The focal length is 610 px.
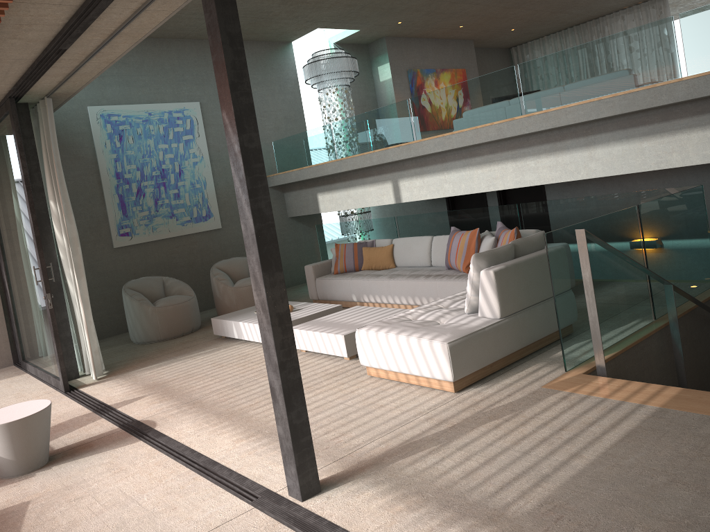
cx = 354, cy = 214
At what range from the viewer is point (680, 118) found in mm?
5552

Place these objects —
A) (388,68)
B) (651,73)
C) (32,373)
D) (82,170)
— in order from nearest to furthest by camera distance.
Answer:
(651,73) → (32,373) → (82,170) → (388,68)

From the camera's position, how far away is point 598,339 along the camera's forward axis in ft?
13.6

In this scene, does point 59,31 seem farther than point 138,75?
No

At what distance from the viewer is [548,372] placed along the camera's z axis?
4304mm

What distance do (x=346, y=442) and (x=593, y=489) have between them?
58.3 inches

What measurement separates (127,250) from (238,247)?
180 centimetres

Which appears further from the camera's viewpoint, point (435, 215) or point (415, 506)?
point (435, 215)

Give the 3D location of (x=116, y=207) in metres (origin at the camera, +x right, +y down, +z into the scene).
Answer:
(-3.45, -0.10, 8.85)

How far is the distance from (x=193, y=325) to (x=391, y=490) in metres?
5.45

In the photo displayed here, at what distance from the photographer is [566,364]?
425 cm

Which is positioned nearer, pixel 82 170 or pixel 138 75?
pixel 82 170

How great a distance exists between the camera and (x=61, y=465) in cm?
415

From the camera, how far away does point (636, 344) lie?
4.67 meters

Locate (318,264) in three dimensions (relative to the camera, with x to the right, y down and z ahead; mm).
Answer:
(-495, 686, 8340)

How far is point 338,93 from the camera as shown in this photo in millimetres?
11294

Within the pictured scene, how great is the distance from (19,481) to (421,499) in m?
2.75

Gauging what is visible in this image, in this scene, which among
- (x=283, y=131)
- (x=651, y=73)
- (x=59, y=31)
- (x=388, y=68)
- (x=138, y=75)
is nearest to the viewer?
(x=59, y=31)

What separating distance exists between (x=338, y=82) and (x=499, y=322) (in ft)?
23.7

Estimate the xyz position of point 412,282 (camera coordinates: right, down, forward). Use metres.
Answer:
(0.64, 0.75, 6.82)

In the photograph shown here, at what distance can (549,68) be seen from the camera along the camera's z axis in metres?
6.37

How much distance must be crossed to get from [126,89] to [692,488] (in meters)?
8.64

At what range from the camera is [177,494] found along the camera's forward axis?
3.42 m
